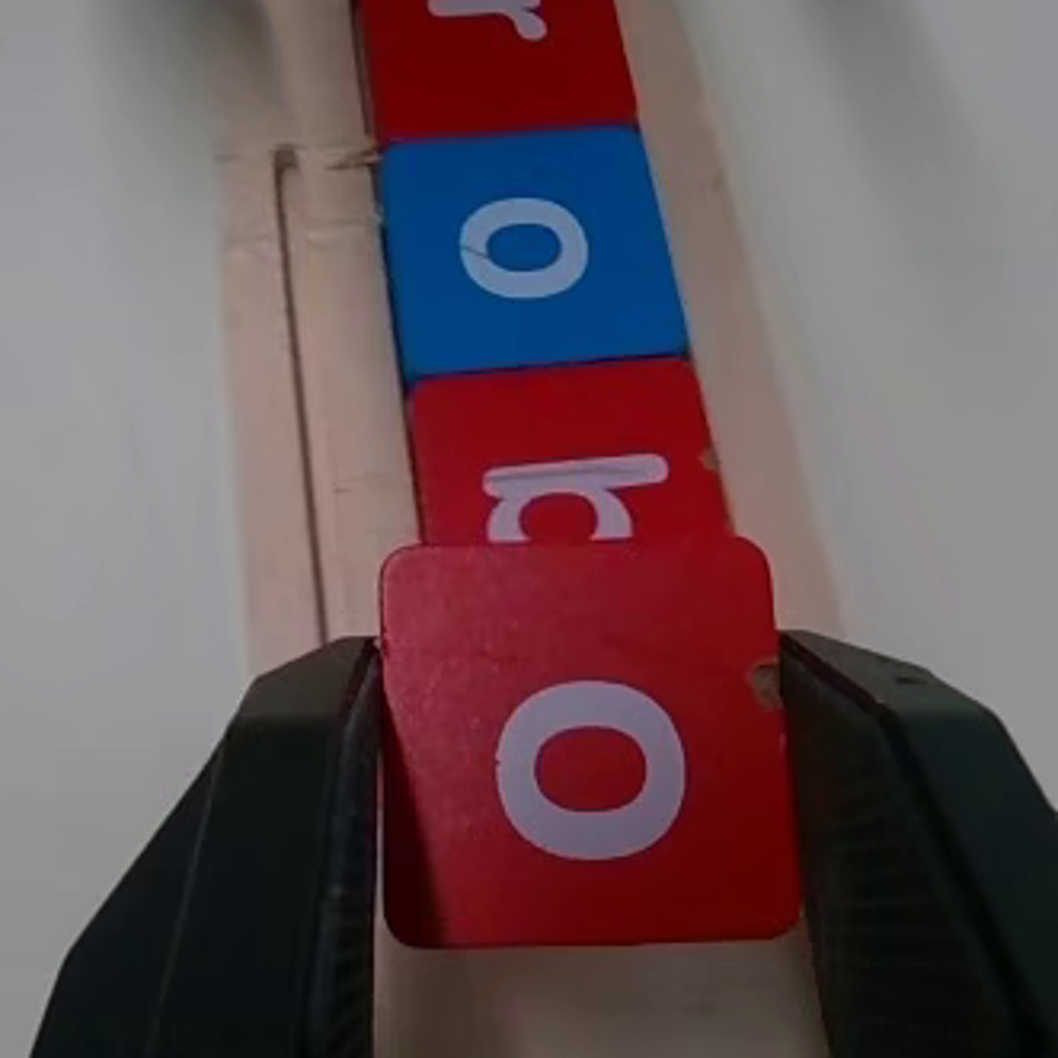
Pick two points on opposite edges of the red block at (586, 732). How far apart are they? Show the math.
True size ≈ 2.9 cm
Edge pixels: (580, 549), (593, 945)
Size in the image = √((593 - 580)² + (945 - 549)²) = 396 px
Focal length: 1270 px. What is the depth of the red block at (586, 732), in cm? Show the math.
Distance from the camera = focal length · true size / size in the image = 1270 · 2.9 / 396 = 9.3 cm
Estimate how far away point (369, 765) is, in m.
0.087
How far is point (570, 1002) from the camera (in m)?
0.109
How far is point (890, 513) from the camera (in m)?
0.137
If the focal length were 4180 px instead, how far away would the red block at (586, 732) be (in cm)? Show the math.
Distance from the camera = focal length · true size / size in the image = 4180 · 2.9 / 396 = 30.6 cm
